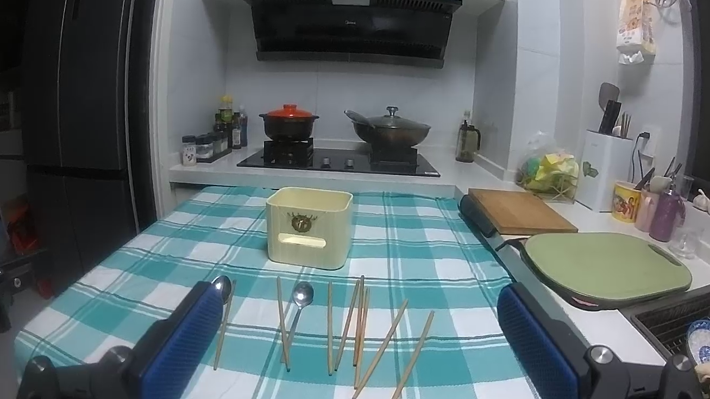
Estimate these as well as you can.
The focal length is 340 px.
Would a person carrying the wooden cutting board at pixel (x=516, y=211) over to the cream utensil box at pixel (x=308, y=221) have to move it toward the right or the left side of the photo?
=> left
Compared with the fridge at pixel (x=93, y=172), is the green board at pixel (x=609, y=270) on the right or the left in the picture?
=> right
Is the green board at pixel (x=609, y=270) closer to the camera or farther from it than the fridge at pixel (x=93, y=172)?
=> closer
